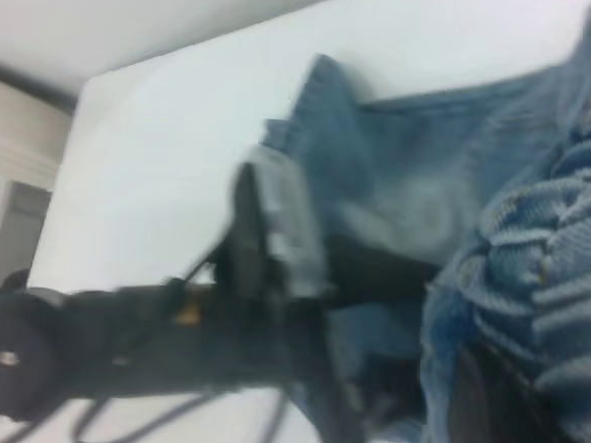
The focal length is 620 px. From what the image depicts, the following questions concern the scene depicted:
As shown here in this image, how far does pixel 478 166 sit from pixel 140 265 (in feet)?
1.45

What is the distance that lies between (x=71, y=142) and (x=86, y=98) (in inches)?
3.04

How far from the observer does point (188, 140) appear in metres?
0.71

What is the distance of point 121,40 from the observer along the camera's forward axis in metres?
0.85

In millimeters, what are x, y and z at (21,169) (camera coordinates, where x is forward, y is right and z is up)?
(1089, -482, 92)

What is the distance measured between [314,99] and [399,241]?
0.16m

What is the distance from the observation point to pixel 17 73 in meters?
1.06

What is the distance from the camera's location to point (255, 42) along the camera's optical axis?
2.160 feet

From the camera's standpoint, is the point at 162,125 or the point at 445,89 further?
the point at 162,125

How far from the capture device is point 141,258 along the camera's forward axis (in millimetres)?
715

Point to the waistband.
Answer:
[565,224]

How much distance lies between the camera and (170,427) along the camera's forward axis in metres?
0.58

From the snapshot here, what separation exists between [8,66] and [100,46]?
0.24m

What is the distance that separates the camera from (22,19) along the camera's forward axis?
2.807ft

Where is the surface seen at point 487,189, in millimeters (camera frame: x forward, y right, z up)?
(383, 118, 20)

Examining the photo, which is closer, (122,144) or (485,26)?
(485,26)

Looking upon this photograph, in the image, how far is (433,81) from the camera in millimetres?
451

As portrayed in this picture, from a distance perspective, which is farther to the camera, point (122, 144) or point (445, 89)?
point (122, 144)
